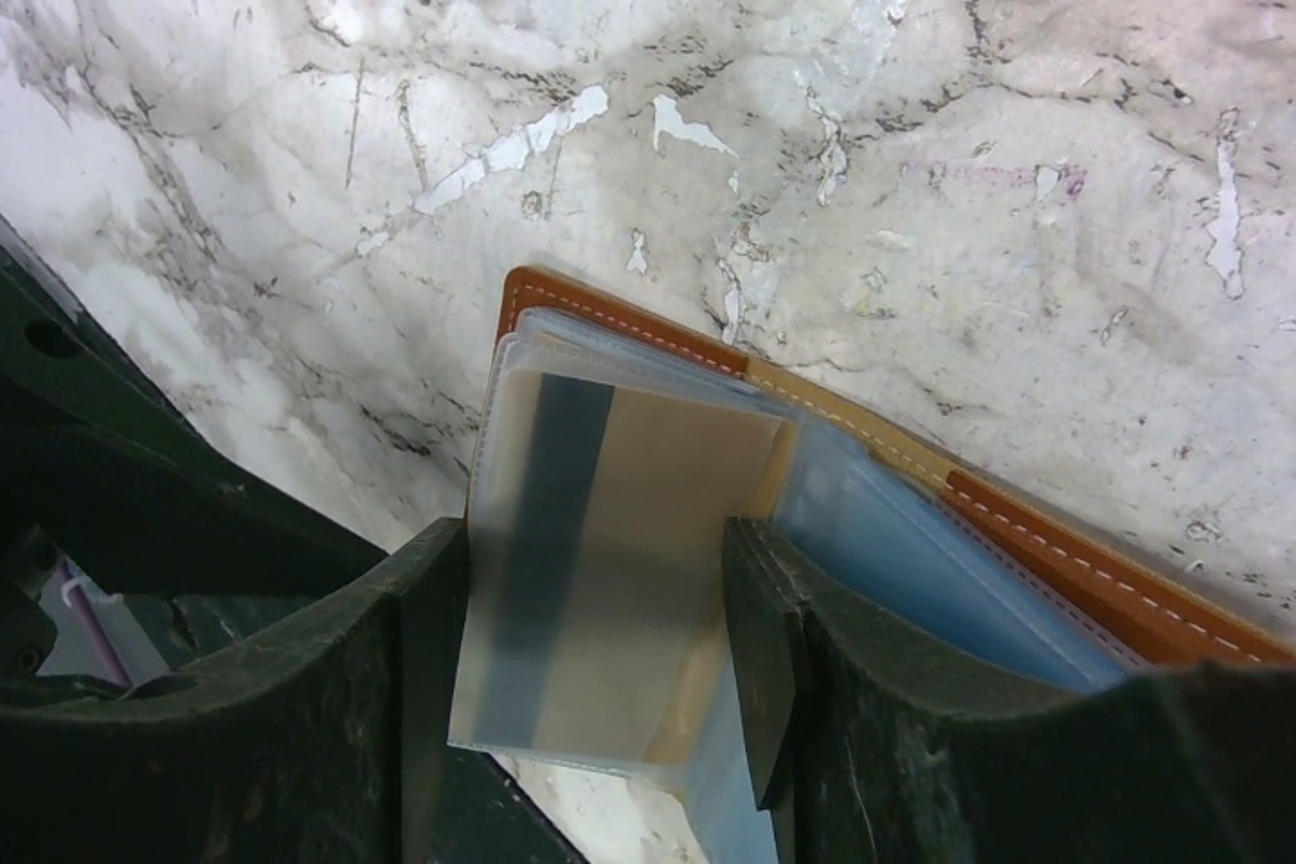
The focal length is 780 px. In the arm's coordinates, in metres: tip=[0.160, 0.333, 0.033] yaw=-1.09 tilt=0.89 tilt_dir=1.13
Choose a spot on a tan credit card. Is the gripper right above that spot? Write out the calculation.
Tan credit card: at (641, 539)
Where the gripper would land: (600, 533)
Error right in the picture: about 0.008 m
Error up in the picture: about -0.001 m
Picture right, in the arm's axes = (cos(yaw), sin(yaw)) = (cos(-1.09), sin(-1.09)) = (0.462, -0.887)
Picture up, in the arm's axes = (-sin(yaw), cos(yaw)) = (0.887, 0.462)
Move = error right * picture right + error up * picture up = 0.008 * (0.462, -0.887) + (-0.001) * (0.887, 0.462) = (0.003, -0.008) m
New position = tip + move = (0.160, 0.333) + (0.003, -0.008) = (0.163, 0.325) m
Distance to move = sqrt(0.003^2 + (-0.008)^2) = 0.009 m
Lined up (within 0.02 m)? 0.009 < 0.02, so yes
